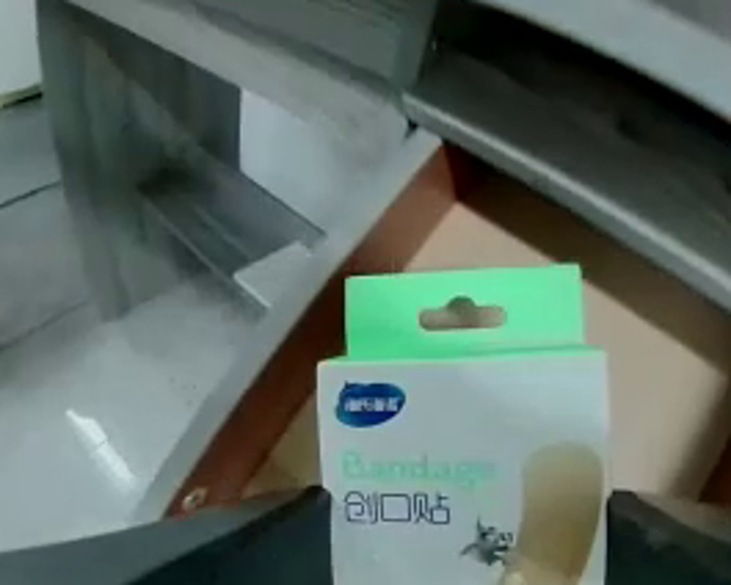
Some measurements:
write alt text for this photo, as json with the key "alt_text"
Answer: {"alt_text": "a gripper holding a green and white box of bandages over an open drawer in a grey desk"}
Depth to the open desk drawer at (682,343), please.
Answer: 6.3 in
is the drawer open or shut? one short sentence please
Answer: the drawer is pulled open.
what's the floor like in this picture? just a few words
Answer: shiny, pale grey tiles
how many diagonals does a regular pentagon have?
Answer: five diagonals
